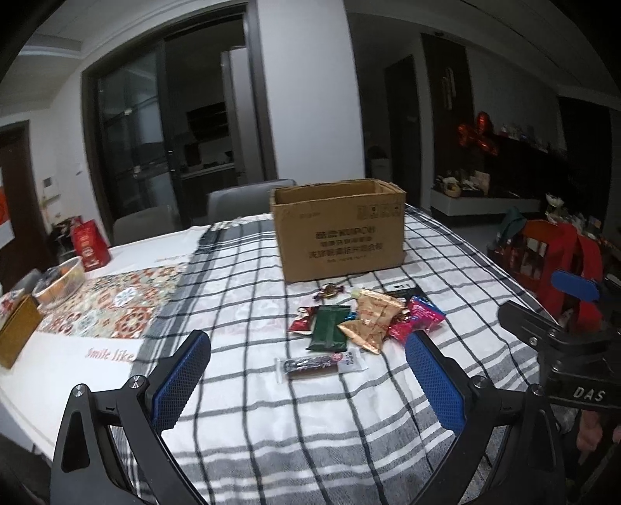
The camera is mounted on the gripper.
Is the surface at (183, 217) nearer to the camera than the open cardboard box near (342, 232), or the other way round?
The open cardboard box near (342, 232)
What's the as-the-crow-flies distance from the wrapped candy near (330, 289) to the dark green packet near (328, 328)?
0.086 metres
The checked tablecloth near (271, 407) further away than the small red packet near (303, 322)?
No
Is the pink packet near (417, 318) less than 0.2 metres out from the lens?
No
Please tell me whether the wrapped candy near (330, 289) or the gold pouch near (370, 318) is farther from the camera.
The wrapped candy
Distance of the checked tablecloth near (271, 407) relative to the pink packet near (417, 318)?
0.212 metres
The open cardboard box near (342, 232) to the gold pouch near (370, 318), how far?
0.162 metres
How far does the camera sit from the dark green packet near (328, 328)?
0.320 metres
